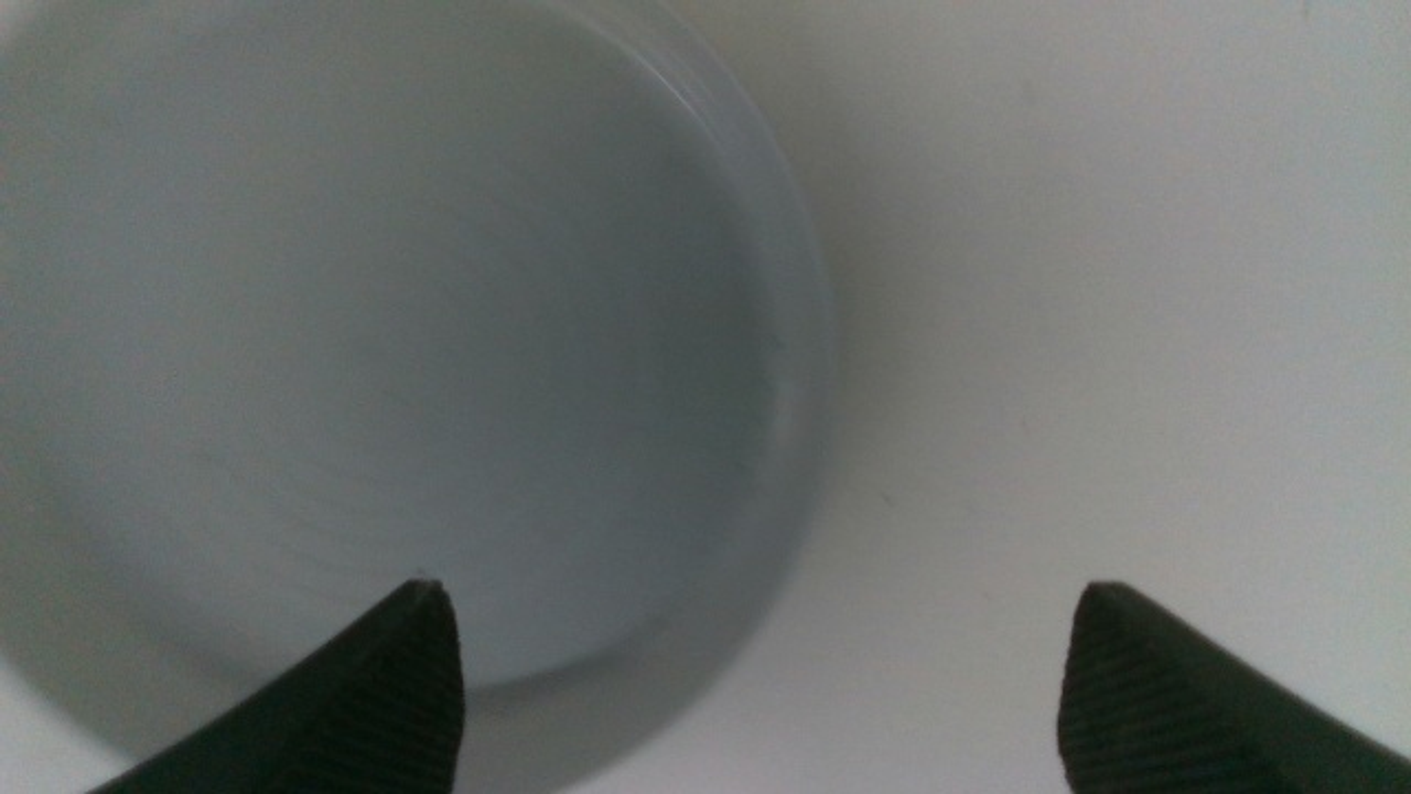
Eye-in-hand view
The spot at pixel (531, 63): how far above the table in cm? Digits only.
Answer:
0.0
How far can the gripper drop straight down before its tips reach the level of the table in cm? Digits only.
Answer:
9.1
